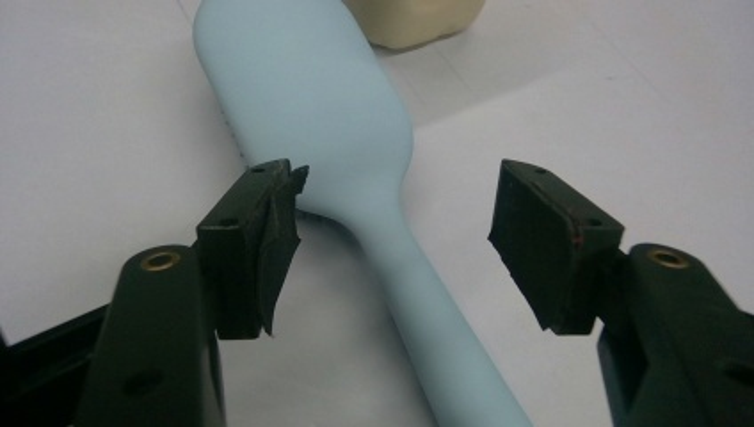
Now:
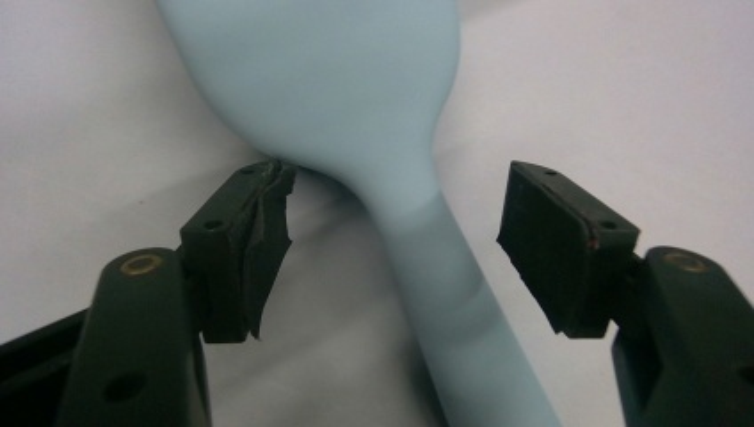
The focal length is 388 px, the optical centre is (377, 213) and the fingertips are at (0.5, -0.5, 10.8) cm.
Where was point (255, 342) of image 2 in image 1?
[268, 339]
